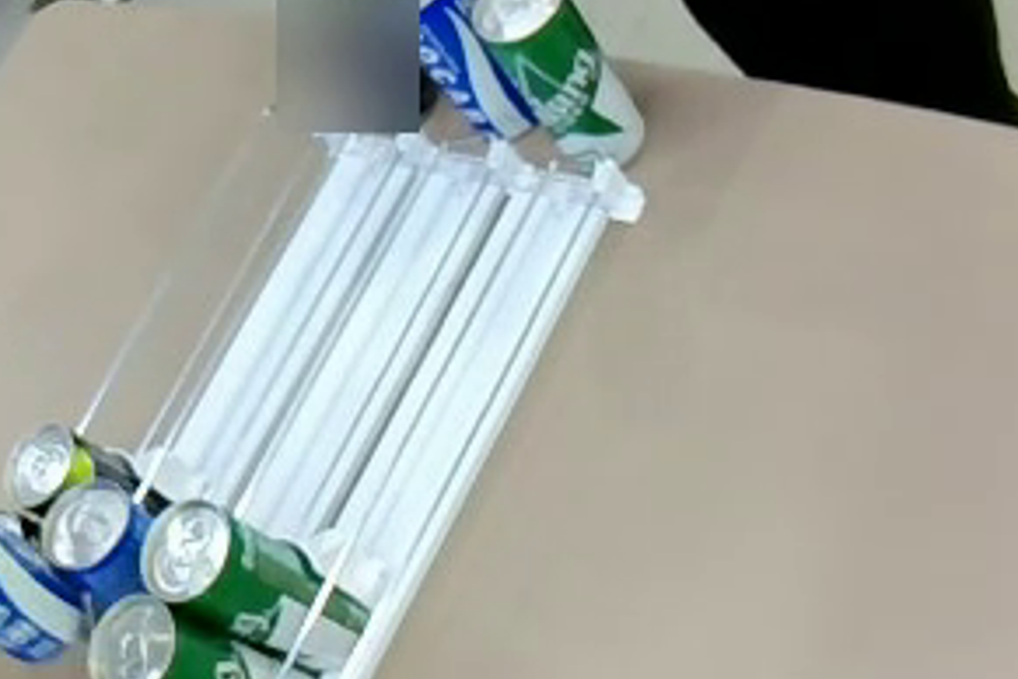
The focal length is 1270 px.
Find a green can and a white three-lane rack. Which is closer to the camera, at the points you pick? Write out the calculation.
Green can: pixel (250, 586), depth ≈ 59.2 cm
White three-lane rack: pixel (320, 376), depth ≈ 77.5 cm
Compare the depths: 59.2 < 77.5
Closer: green can
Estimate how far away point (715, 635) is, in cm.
58.6
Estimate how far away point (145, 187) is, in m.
0.957
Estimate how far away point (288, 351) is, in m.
0.796
